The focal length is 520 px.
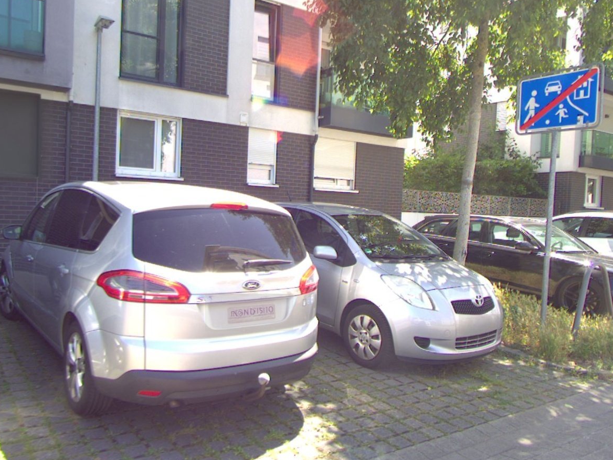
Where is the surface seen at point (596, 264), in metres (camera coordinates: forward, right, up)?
(6.59, 3.43, -0.40)

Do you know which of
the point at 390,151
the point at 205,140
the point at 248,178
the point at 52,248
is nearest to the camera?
the point at 52,248

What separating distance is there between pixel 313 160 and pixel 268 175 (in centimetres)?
135

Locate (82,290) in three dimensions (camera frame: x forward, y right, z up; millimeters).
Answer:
(3340, -1508, -391)

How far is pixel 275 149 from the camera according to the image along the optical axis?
40.1ft

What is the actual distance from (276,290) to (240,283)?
292 millimetres

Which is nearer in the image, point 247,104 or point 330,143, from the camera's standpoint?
point 247,104

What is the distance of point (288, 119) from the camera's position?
12.4 metres

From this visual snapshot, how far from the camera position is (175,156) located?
10.7 m

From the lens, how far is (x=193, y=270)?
323 centimetres

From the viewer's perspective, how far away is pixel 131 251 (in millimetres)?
3115

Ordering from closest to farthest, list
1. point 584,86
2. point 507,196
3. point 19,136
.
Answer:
point 584,86 < point 19,136 < point 507,196

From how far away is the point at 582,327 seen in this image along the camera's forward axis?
6285 millimetres

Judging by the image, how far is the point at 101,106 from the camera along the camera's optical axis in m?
9.64

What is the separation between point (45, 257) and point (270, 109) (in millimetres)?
8638

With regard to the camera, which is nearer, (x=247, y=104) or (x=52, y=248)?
(x=52, y=248)

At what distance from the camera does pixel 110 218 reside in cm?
332

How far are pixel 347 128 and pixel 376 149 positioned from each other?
1232 millimetres

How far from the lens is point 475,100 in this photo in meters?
8.04

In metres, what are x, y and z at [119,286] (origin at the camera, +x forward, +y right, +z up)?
(3.12, -1.17, -0.34)

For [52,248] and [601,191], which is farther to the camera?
[601,191]

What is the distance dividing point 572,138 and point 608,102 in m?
4.00

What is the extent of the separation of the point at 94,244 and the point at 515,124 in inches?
213
